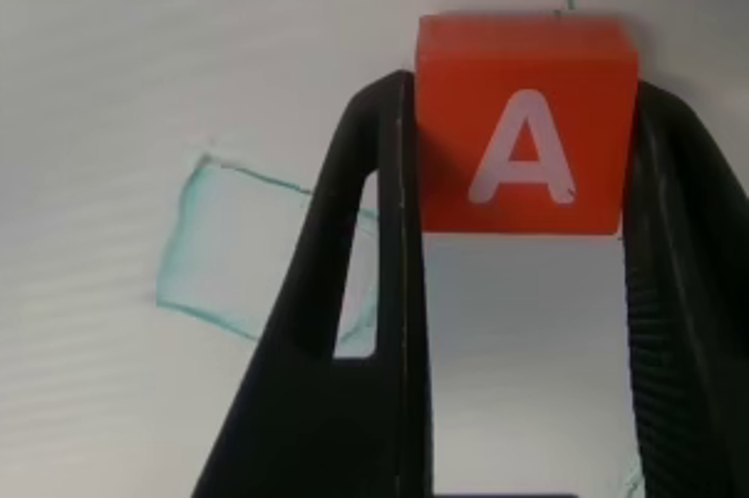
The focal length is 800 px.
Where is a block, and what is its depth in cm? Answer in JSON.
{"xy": [527, 78], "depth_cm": 10.9}
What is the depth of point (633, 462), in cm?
17.1
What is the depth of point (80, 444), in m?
0.184
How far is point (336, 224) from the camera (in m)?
0.098
